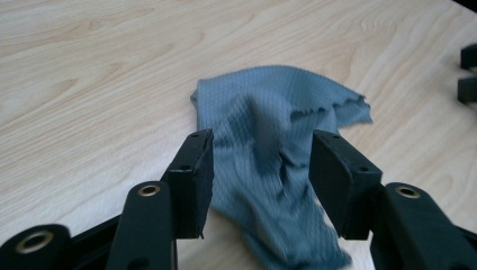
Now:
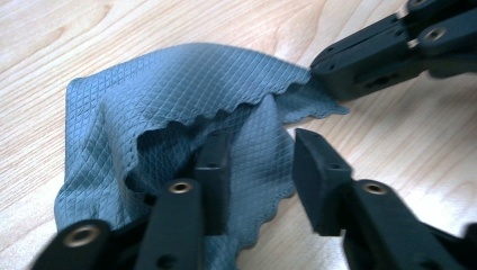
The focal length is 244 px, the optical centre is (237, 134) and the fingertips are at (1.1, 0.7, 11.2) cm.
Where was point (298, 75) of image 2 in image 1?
[351, 95]
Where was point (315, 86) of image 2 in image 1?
[359, 103]
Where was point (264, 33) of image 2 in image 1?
[315, 68]
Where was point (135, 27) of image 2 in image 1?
[224, 51]
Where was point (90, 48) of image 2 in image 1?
[194, 61]
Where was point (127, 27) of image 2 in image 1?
[219, 50]
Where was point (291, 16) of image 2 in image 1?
[332, 60]
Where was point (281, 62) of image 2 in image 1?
[340, 86]
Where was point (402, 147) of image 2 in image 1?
[410, 150]
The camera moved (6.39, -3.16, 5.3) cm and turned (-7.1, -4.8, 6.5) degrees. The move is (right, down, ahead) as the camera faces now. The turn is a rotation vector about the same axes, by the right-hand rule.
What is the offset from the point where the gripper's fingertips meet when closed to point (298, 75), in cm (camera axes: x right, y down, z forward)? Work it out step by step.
Match in image 1: (351, 95)
Lens distortion: small
Without the rotation = (351, 95) rotated by (7.1, 4.8, -6.5) degrees = (374, 46)
Disparity in x = 374 − 298 = 76 px
Pixels from centre = 374 − 237 = 137 px
Depth = (focal length × move right − pixels from centre × move ahead) / disparity = (244 × 6.39 − 137 × 5.3) / 76 = (1559.16 − 726.1) / 76 = 833.06 / 76 = 11.0 cm
Right of the camera = (x − centre x) × depth / focal length = (298 − 237) × 11.0 / 244 = 2.8 cm
Down from the camera = (y − centre y) × depth / focal length = (75 − 134) × 11.0 / 244 = -2.7 cm
Offset = (right, down, depth) − fingertips = (2.8, -2.7, 11.0) − (1.1, 0.7, 11.2) = (1.7, -3.4, -0.2) cm
Between the fingers? no
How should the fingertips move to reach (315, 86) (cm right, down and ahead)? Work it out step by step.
Match in image 1: (359, 103)
Lens distortion: small
Without the rotation = (359, 103) rotated by (7.1, 4.8, -6.5) degrees = (383, 53)
Disparity in x = 383 − 315 = 68 px
Pixels from centre = 383 − 237 = 146 px
Depth = (focal length × move right − pixels from centre × move ahead) / disparity = (244 × 6.39 − 146 × 5.3) / 68 = (1559.16 − 773.8) / 68 = 785.36 / 68 = 11.5 cm
Right of the camera = (x − centre x) × depth / focal length = (315 − 237) × 11.5 / 244 = 3.7 cm
Down from the camera = (y − centre y) × depth / focal length = (86 − 134) × 11.5 / 244 = -2.3 cm
Offset = (right, down, depth) − fingertips = (3.7, -2.3, 11.5) − (1.1, 0.7, 11.2) = (2.6, -3.0, 0.3) cm
Between the fingers? no
